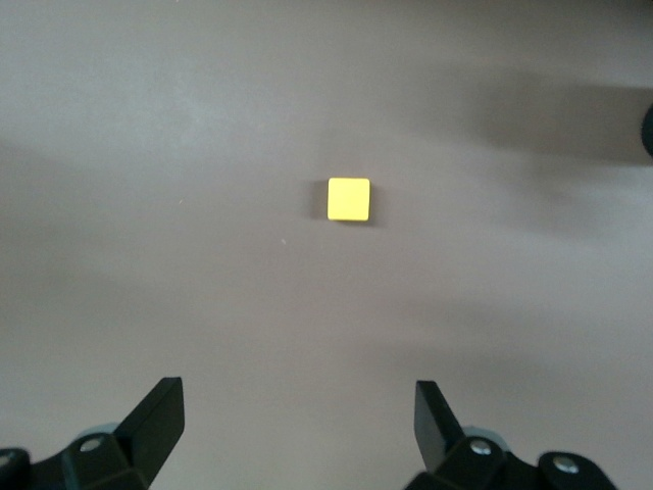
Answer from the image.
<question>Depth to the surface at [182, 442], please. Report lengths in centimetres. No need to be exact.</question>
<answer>About 58 cm</answer>
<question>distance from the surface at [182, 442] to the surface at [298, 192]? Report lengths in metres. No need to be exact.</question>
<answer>About 0.41 m</answer>
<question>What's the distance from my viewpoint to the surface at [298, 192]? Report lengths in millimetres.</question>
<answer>About 529 mm</answer>
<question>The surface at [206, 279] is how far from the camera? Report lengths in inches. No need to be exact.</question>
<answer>About 22 in</answer>
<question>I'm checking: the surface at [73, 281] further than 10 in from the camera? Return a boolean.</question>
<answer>True</answer>
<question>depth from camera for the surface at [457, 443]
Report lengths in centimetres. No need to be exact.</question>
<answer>About 11 cm</answer>
